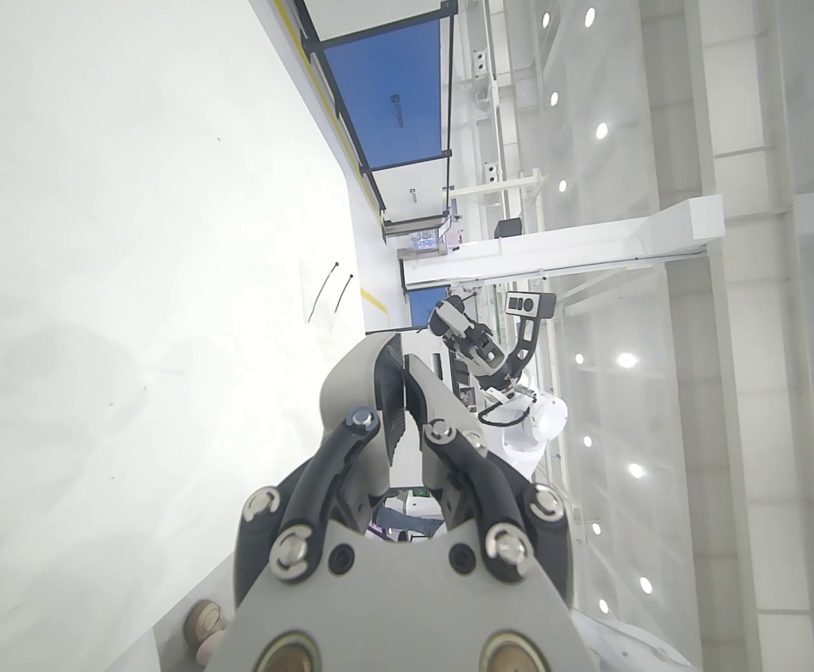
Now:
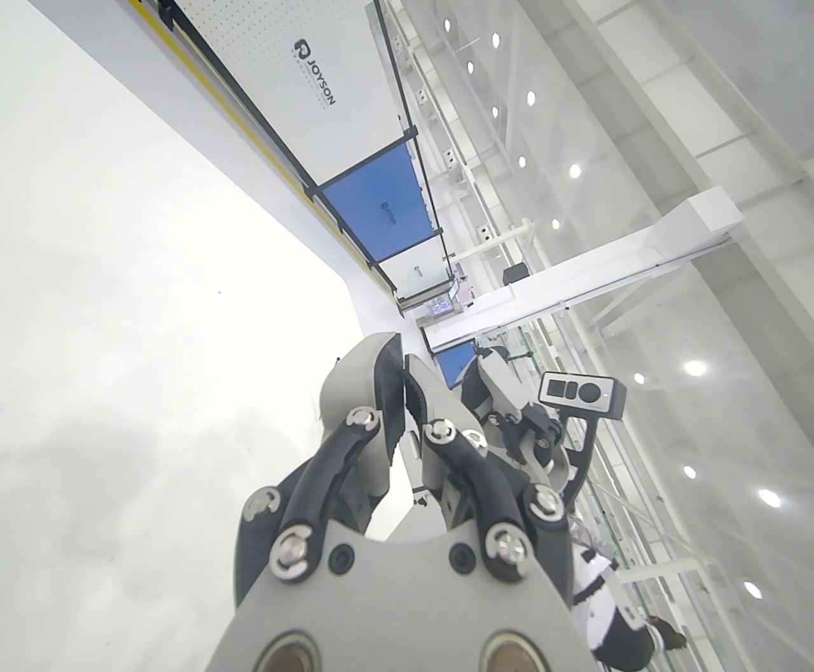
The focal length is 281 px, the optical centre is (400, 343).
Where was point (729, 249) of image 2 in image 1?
[700, 261]
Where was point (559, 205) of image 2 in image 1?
[573, 165]
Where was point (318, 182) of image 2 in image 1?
[321, 35]
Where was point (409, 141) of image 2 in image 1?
[445, 20]
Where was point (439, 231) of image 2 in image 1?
[447, 154]
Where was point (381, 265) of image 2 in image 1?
[375, 174]
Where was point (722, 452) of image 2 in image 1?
[615, 427]
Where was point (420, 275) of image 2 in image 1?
[413, 200]
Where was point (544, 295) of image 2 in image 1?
[527, 259]
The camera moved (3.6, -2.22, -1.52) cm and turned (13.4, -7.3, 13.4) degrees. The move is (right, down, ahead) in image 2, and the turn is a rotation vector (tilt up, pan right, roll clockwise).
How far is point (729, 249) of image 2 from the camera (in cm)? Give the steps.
In image 1: (700, 261)
Lens distortion: small
Corrected for the turn = (700, 261) rotated by (-13.4, 7.3, -13.4) degrees = (738, 246)
Parallax in x = 738 − 729 = 9 px, too small to triangulate
Depth ≈ 265.3 cm
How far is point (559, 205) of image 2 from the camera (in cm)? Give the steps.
In image 1: (573, 165)
Lens distortion: small
Corrected for the turn = (573, 165) rotated by (-13.4, 7.3, -13.4) degrees = (562, 201)
Parallax in y = 201 − 205 = -4 px, too small to triangulate
Depth ≈ 407.7 cm
